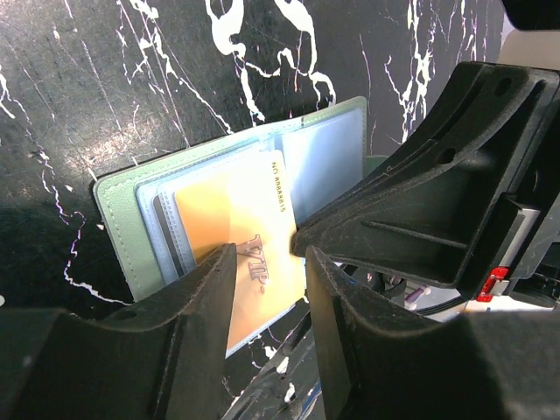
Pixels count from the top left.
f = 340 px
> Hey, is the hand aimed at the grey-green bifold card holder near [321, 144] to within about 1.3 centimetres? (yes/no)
No.
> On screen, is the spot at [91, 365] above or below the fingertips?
Below.
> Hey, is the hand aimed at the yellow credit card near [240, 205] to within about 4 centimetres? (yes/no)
Yes.
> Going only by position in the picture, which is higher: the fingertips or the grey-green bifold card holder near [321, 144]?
The grey-green bifold card holder near [321, 144].
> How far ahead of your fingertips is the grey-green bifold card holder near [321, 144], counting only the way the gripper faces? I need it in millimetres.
71
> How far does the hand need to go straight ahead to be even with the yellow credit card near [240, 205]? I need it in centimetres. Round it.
2
